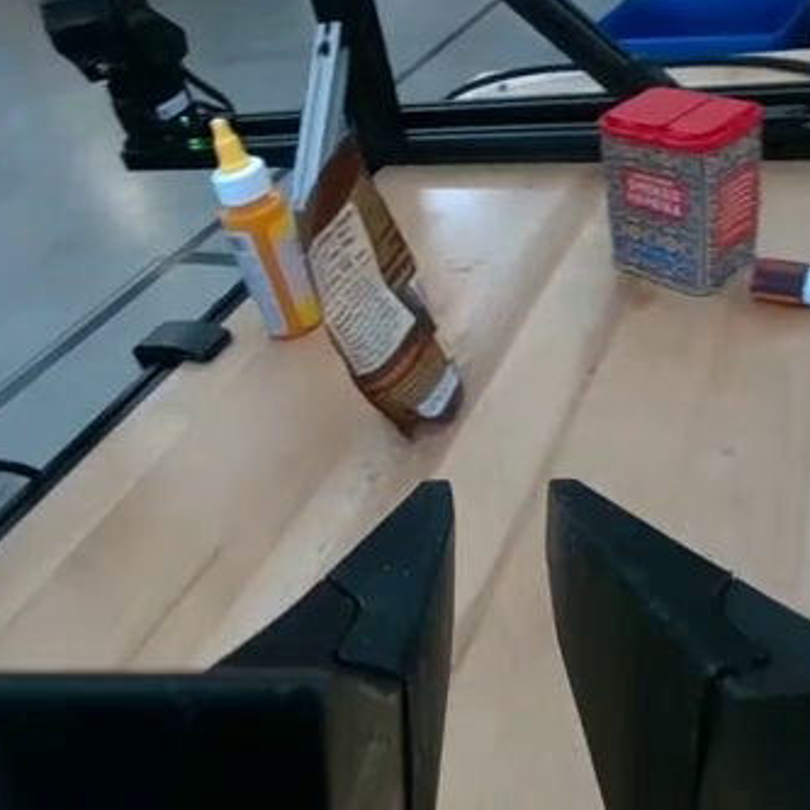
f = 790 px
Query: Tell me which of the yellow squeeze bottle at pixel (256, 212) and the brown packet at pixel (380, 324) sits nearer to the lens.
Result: the brown packet
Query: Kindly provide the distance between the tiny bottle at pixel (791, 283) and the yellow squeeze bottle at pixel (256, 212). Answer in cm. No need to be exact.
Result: 26 centimeters
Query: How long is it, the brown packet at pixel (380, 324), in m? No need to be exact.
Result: 0.11 meters
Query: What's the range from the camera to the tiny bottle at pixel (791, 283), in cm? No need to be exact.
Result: 35 centimeters
